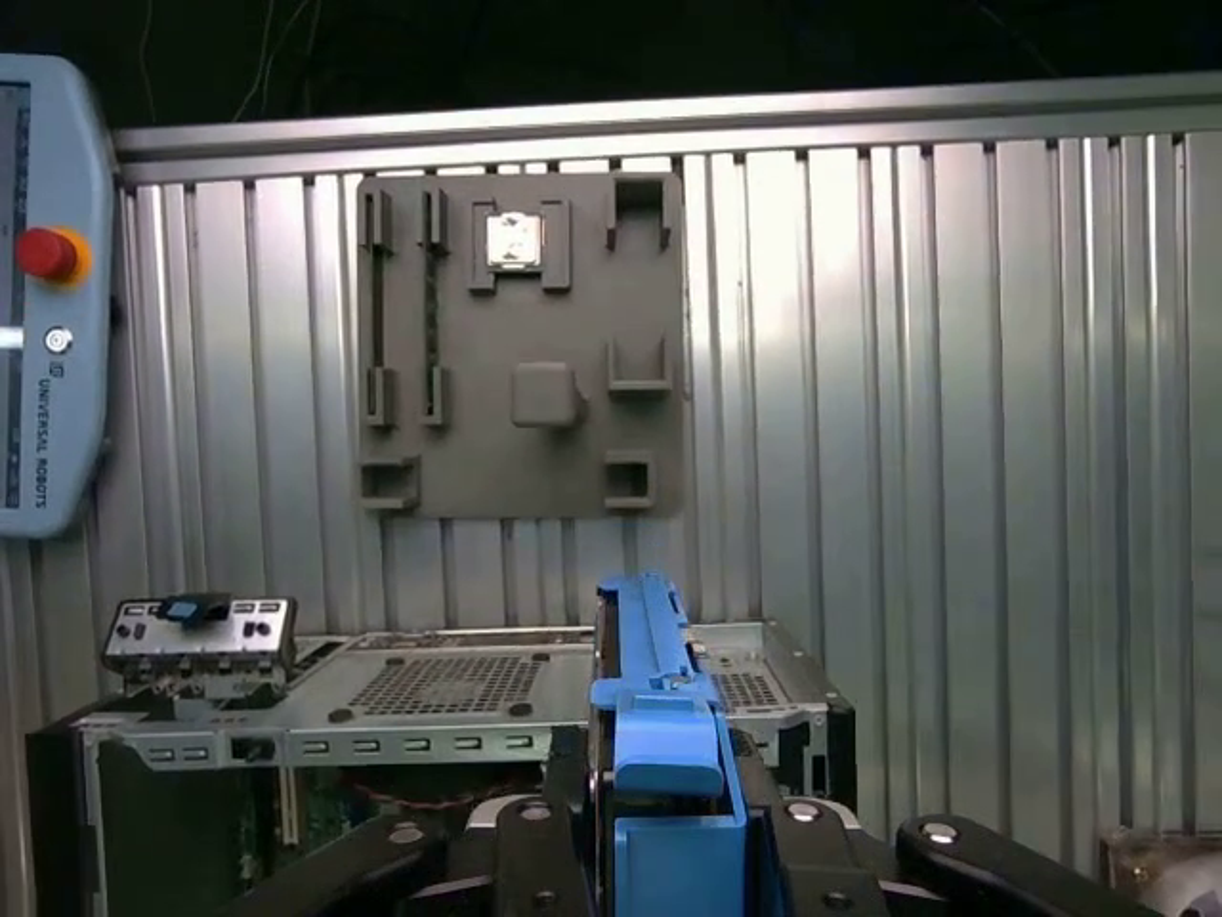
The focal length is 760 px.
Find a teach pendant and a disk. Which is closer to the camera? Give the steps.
Teach pendant: at (48, 289), depth ≈ 45.8 cm
Disk: at (646, 690), depth ≈ 14.4 cm
Comparison: 14.4 < 45.8
Closer: disk
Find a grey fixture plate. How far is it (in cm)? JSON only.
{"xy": [514, 346], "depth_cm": 48.3}
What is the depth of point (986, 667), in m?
0.49
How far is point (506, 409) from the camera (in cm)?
48.6
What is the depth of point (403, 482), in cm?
46.9
